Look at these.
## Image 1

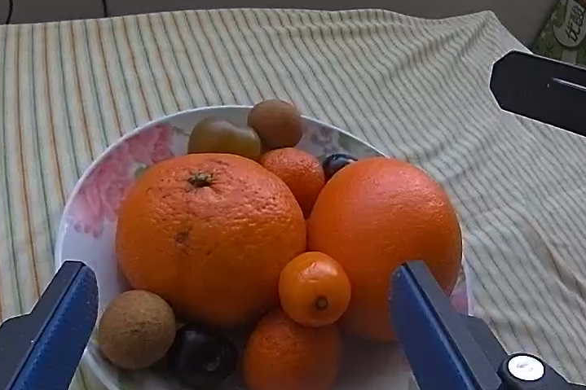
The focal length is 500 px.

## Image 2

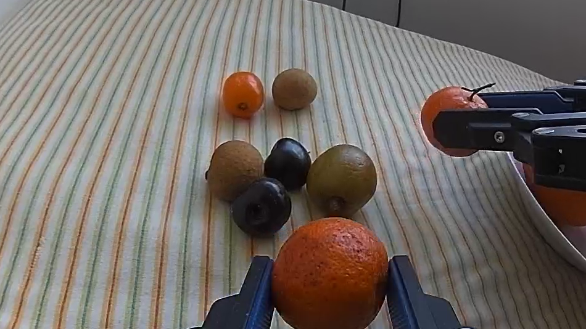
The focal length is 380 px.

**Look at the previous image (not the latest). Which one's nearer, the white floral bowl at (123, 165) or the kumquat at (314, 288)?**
the kumquat

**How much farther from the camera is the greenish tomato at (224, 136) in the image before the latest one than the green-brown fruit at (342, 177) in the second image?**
5.9 cm

